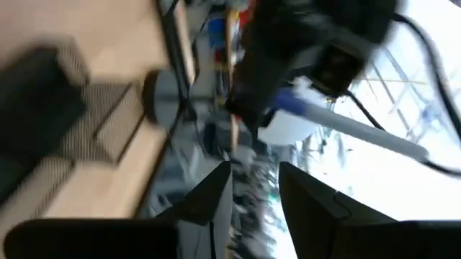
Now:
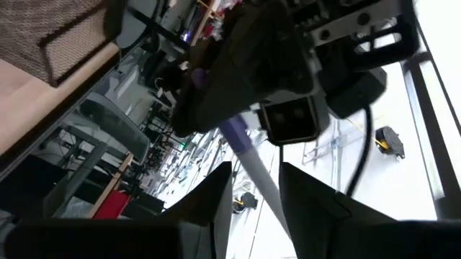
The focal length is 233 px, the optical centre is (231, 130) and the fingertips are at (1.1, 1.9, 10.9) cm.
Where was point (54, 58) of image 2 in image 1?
[108, 141]
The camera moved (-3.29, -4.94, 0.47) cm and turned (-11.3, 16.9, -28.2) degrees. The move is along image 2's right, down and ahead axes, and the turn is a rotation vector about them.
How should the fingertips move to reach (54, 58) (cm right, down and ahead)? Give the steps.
Match in image 1: (108, 141)
Lens distortion: small
Without the rotation = (108, 141) rotated by (11.3, -16.9, 28.2) degrees = (21, -4)
Shift in y = -4 - 58 = -62 px
Pixels from centre = -4 - 130 = -134 px
Depth = (focal length × move down - pixels from centre × move ahead) / shift = (233 × (-4.94) - (-134) × 0.47) / (-62) = (-1151.02 - (-62.98)) / (-62) = -1088.04 / (-62) = 17.5 cm
Right of the camera ≈ -13.5 cm
Down from the camera ≈ -5.5 cm
Offset = (right, down, depth) - fingertips = (-13.5, -5.5, 17.5) - (1.1, 1.9, 10.9) = (-14.6, -7.4, 6.6) cm
Would closing now pinch that exact spot? no
